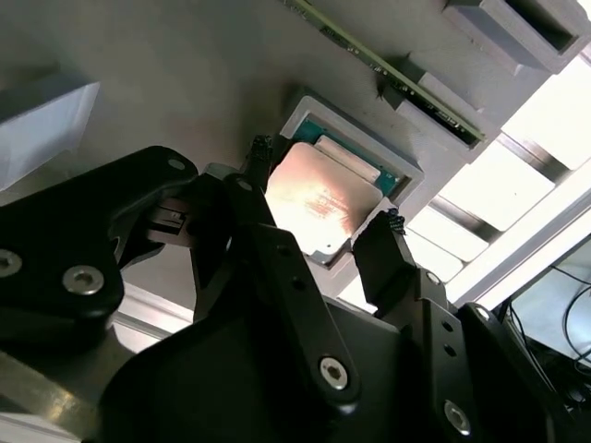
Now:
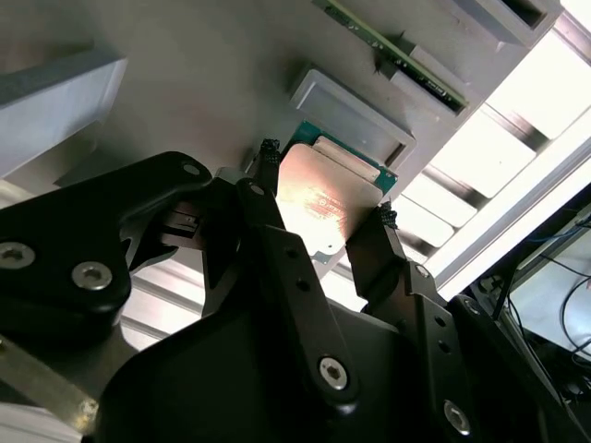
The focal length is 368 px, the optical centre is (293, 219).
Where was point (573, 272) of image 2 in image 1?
[576, 280]
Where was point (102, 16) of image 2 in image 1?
[68, 35]
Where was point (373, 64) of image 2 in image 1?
[375, 88]
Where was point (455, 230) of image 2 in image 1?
[464, 264]
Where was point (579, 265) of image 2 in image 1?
[581, 272]
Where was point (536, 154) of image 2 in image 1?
[555, 185]
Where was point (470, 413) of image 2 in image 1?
on the gripper
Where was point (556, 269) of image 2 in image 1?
[558, 277]
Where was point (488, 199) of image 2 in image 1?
[500, 233]
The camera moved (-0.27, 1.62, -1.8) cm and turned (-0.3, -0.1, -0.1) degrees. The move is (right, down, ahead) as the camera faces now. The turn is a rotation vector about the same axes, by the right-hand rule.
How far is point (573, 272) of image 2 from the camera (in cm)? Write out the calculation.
Same point in image 1: (576, 280)
Lens distortion: small
Corrected for the turn = (576, 280) rotated by (0.3, 0.1, 0.1) degrees = (577, 279)
Shift in y = 279 − 272 = 7 px, too small to triangulate
Depth ≈ 113.9 cm
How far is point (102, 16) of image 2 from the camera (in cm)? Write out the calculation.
Same point in image 1: (68, 35)
Lens distortion: small
Corrected for the turn = (68, 35) rotated by (0.3, 0.1, 0.1) degrees = (69, 32)
Shift in x = 69 − 102 = -33 px
Pixels from centre = 69 − 293 = -224 px
Depth = (focal length × move right − pixels from centre × move ahead) ÷ shift = (368 × (-0.27) − (-224) × (-1.8)) ÷ (-33) = (-99.36 − 403.2) ÷ (-33) = -502.56 ÷ (-33) = 15.2 cm
